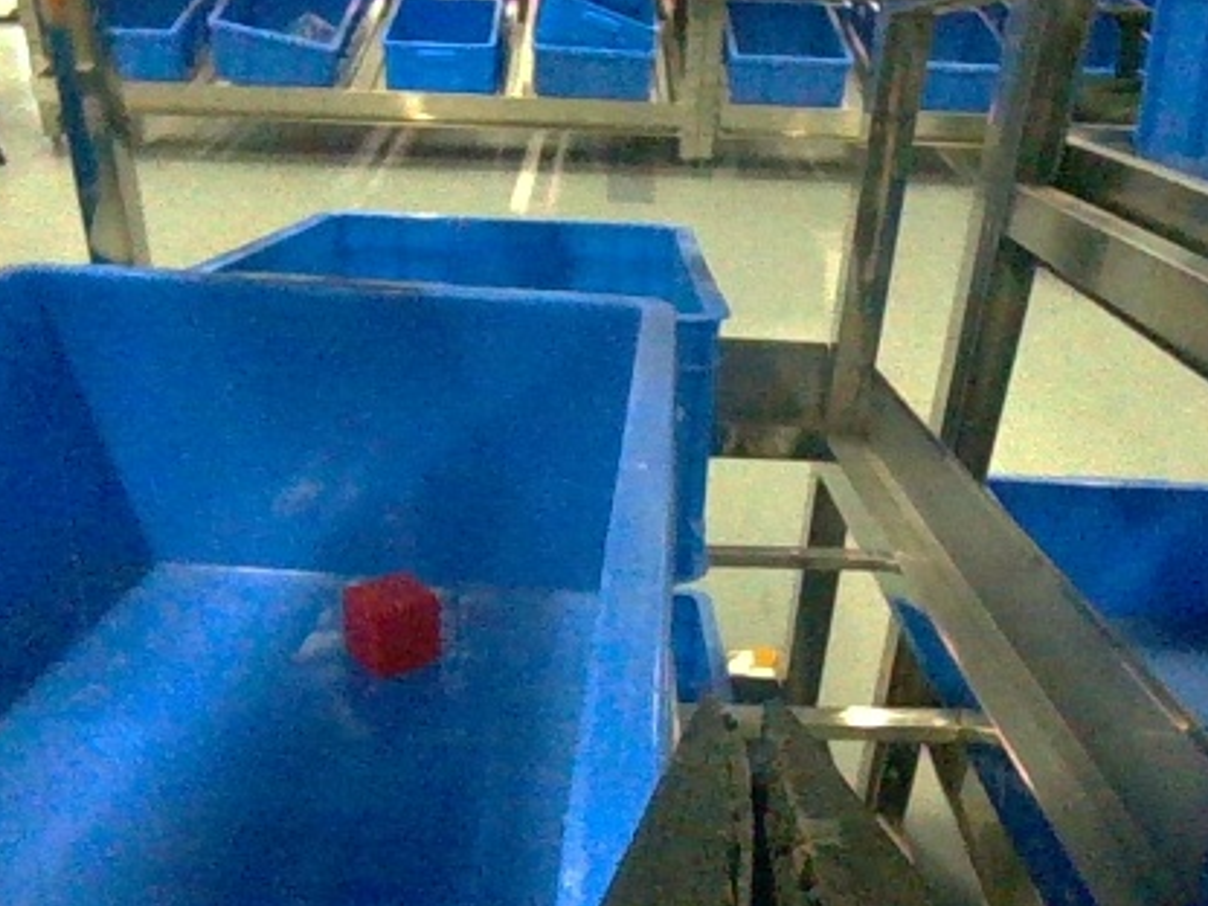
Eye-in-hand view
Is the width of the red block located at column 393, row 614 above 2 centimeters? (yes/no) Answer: yes
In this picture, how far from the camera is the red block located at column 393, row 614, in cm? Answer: 56.6 centimeters
